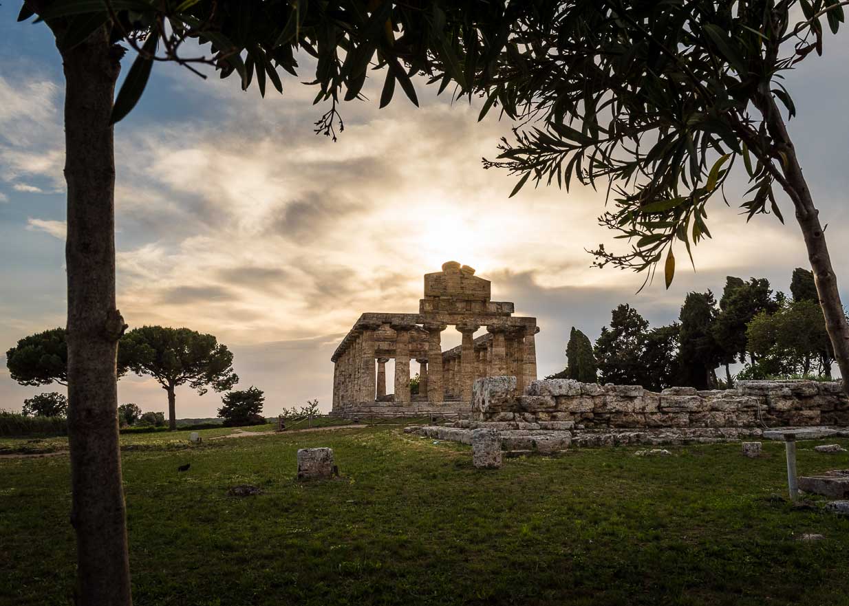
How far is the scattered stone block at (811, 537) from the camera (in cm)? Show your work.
Edge pixels: (798, 538), (824, 538)
Actual span ≈ 28.1 cm
Apparent span = 824 - 798 = 26 px
Focal length ≈ 580 px
Depth = focal length * actual span / apparent span = 580 * 28.1 / 26 = 626.8 cm
